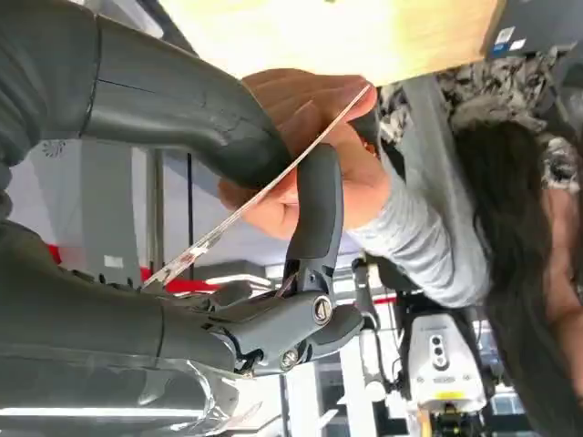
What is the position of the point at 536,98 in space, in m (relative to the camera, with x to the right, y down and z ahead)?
(0.429, -0.210, 0.698)

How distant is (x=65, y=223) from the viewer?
3.246 feet

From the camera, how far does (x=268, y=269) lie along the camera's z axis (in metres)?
5.84

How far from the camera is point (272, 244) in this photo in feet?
15.45

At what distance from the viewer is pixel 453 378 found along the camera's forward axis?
1.57 meters

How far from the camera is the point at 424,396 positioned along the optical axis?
159.5 centimetres

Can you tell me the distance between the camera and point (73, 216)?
985 mm

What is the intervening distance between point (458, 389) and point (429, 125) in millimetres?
1276

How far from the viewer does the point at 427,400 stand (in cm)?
158.8

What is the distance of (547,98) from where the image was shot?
27.39 inches

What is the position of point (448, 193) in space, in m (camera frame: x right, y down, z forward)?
(0.252, -0.040, 0.639)

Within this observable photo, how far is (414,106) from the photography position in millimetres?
710

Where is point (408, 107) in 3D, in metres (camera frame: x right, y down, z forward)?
(0.208, -0.197, 0.709)
